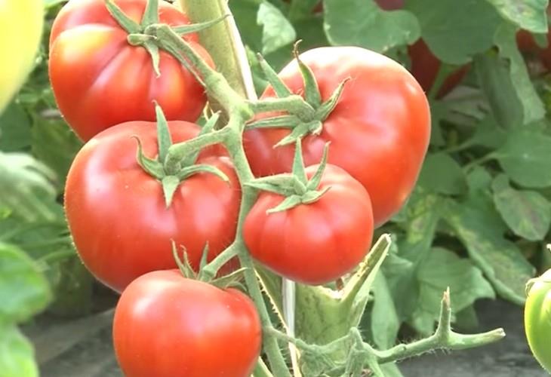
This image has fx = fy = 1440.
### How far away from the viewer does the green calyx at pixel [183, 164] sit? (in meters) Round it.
about 0.59 meters

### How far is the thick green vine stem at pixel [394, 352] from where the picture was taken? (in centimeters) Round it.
about 57 centimeters

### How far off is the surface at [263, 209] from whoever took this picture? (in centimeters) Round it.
about 57 centimeters

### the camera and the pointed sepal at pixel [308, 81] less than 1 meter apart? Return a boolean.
true

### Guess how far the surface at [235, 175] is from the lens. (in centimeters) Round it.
about 60 centimeters

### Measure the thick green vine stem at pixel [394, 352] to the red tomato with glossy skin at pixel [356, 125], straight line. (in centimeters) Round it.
about 11 centimeters

